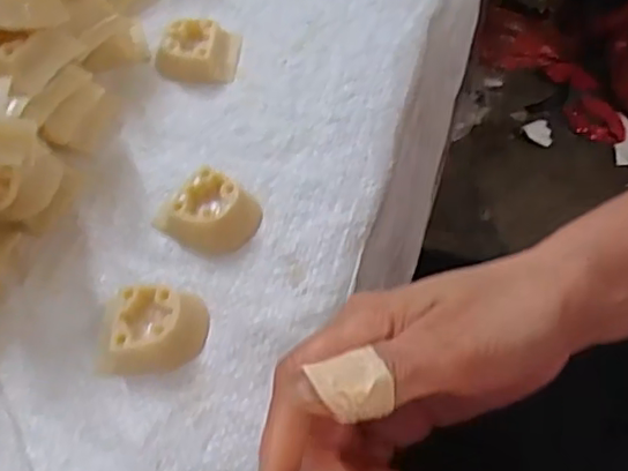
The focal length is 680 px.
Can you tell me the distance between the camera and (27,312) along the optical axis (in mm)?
310

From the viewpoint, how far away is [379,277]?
34.2 cm

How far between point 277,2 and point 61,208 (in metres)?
0.17

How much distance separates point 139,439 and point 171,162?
142 millimetres

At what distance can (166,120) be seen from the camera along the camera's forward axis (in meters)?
0.37

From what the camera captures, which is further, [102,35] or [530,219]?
[530,219]

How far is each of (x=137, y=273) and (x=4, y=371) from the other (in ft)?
0.22

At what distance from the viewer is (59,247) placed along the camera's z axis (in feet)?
1.09

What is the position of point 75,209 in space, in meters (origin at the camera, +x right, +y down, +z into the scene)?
(-0.117, -0.013, 0.344)

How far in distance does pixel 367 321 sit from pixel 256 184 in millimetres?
135

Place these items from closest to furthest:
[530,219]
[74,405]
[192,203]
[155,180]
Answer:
1. [74,405]
2. [192,203]
3. [155,180]
4. [530,219]

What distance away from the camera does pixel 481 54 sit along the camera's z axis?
4.182 ft

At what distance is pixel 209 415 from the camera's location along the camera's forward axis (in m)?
0.28

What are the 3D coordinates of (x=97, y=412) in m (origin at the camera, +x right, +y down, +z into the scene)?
(-0.088, 0.072, 0.285)

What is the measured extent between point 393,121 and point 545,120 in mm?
968

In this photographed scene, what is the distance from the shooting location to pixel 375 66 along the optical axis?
0.37m

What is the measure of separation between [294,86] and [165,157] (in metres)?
0.08

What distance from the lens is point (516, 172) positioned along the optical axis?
1.21 metres

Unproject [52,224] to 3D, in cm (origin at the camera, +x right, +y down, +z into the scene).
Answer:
(-12.7, -0.5, 34.0)

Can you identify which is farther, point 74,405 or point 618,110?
point 618,110

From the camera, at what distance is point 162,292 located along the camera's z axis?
0.29 meters

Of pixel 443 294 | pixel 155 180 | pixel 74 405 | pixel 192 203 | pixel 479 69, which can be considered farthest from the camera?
pixel 479 69

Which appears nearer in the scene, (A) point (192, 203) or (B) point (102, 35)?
(A) point (192, 203)
